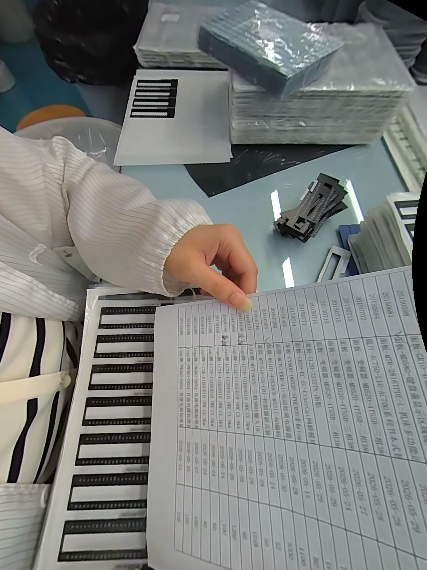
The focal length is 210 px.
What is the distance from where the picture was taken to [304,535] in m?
0.136

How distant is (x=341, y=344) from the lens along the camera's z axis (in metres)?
0.151

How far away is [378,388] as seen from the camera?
0.135 m

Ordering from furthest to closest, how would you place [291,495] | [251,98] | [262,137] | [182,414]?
[262,137], [251,98], [182,414], [291,495]

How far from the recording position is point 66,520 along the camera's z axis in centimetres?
18.9

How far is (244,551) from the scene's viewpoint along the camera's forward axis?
14.7 cm

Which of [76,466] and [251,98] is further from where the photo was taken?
[251,98]

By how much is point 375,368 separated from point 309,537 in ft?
0.373

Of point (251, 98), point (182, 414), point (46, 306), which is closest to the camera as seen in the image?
point (182, 414)

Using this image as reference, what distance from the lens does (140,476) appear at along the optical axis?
0.202 metres

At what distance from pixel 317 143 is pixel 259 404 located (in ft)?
1.459

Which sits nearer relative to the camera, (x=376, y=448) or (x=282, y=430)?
(x=376, y=448)

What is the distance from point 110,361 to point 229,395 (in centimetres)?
14.1

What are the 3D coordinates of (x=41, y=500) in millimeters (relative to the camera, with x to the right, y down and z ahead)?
(-169, 212, 211)

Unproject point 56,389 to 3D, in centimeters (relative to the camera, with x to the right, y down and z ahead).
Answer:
(-18.0, 12.0, 24.6)

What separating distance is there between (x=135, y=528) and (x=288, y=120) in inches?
21.56

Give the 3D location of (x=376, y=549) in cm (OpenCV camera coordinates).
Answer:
(8.9, 14.4, 11.7)

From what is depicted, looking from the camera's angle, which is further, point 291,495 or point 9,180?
point 9,180

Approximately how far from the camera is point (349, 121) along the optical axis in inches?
13.97

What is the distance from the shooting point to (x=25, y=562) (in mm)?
192

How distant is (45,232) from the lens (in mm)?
256

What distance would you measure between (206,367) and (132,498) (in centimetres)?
13.8

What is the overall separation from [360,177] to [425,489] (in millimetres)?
501
